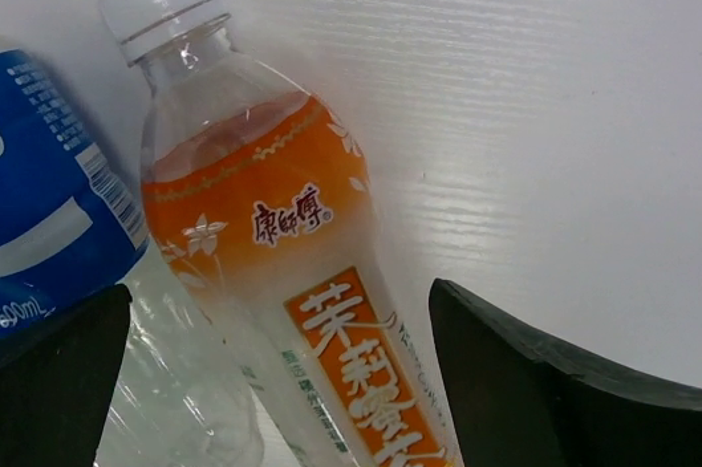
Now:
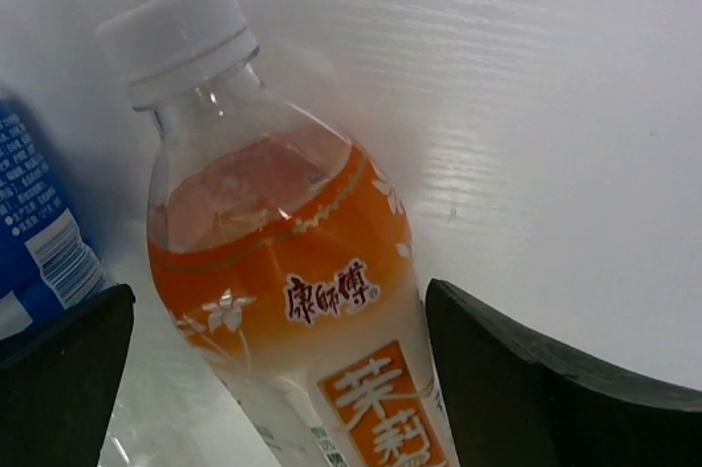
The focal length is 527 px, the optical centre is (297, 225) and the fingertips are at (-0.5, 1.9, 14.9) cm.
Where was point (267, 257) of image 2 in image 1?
[234, 184]
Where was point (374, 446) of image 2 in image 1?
[343, 375]
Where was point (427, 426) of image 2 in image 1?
[393, 359]
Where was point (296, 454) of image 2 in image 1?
[274, 388]
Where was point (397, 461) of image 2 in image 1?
[366, 393]
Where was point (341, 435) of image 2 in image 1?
[310, 361]
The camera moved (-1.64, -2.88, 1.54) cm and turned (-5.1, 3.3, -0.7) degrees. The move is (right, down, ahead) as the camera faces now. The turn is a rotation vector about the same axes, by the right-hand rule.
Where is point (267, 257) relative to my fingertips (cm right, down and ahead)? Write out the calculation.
In image 1: (234, 184)
Lens distortion: small
Without the rotation = (234, 184) rotated by (5.1, -3.3, 0.7) degrees = (203, 135)
Shift in y = 135 - 257 = -122 px
Pixels from centre = 135 - 225 = -90 px
Depth = (focal length * move down - pixels from centre * move ahead) / shift = (527 * (-2.88) - (-90) * 1.54) / (-122) = (-1517.76 - (-138.6)) / (-122) = -1379.16 / (-122) = 11.3 cm
Right of the camera = (x - centre x) * depth / focal length = (267 - 297) * 11.3 / 527 = -0.6 cm
Down from the camera = (y - centre y) * depth / focal length = (257 - 225) * 11.3 / 527 = 0.7 cm
Offset = (right, down, depth) - fingertips = (-0.6, 0.7, 11.3) - (-0.5, 1.9, 14.9) = (-0.1, -1.2, -3.6) cm
Between the fingers? no
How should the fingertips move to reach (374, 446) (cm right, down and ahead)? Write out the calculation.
In image 1: (343, 375)
Lens distortion: small
Without the rotation = (343, 375) rotated by (5.1, -3.3, 0.7) degrees = (310, 325)
Shift in y = 325 - 446 = -121 px
Pixels from centre = 325 - 225 = 100 px
Depth = (focal length * move down - pixels from centre * move ahead) / shift = (527 * (-2.88) - 100 * 1.54) / (-121) = (-1517.76 - 154) / (-121) = -1671.76 / (-121) = 13.8 cm
Right of the camera = (x - centre x) * depth / focal length = (374 - 297) * 13.8 / 527 = 2.0 cm
Down from the camera = (y - centre y) * depth / focal length = (446 - 225) * 13.8 / 527 = 5.8 cm
Offset = (right, down, depth) - fingertips = (2.0, 5.8, 13.8) - (-0.5, 1.9, 14.9) = (2.5, 3.9, -1.1) cm
Between the fingers? maybe
